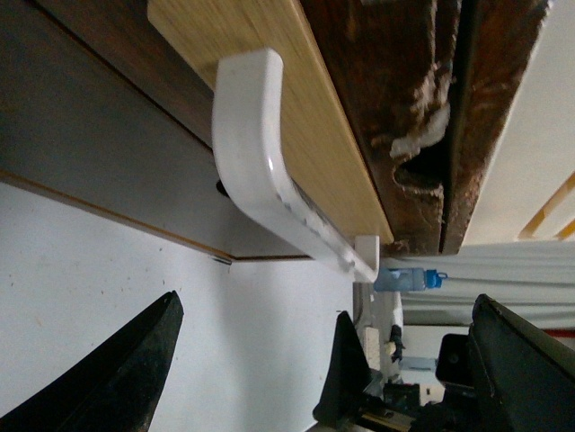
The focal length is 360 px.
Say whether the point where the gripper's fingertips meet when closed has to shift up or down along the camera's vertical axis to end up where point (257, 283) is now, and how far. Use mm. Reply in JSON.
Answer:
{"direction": "down", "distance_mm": 47}

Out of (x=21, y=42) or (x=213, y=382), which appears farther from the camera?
(x=213, y=382)

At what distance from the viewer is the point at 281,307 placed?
0.450 metres

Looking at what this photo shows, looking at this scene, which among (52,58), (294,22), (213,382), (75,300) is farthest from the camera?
(213,382)

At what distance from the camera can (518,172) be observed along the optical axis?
5.54 inches

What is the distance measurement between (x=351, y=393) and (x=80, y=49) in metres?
0.261

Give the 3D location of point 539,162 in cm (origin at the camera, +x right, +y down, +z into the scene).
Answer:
(9.4, -2.2, 13.2)

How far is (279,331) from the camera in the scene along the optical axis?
44.0cm

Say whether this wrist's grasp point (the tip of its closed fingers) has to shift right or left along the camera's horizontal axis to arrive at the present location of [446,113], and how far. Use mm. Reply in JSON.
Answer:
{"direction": "right", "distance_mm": 34}

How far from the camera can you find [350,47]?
7.3cm

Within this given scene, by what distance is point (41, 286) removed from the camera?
18.5cm

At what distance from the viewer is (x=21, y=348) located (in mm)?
173

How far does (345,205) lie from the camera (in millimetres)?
157

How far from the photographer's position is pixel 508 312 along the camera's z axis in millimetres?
89

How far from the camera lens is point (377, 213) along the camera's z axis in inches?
6.61

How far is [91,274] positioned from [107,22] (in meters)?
0.175

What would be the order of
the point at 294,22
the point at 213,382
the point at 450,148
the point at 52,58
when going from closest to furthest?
the point at 294,22, the point at 52,58, the point at 450,148, the point at 213,382

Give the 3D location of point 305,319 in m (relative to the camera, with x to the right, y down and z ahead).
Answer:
(0.026, 0.143, 0.522)

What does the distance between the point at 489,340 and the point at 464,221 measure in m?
0.117

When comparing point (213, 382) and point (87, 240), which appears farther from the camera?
point (213, 382)

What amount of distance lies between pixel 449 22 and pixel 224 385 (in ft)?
1.088

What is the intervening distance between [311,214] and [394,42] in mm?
41

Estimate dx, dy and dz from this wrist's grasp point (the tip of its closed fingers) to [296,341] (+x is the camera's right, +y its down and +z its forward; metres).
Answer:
(0.004, 0.142, 0.387)

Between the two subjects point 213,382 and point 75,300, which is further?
point 213,382

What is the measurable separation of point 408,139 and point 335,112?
29 mm

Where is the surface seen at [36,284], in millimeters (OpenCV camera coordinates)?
(-129, 33, 183)

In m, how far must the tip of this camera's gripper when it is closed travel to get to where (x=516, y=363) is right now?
0.049
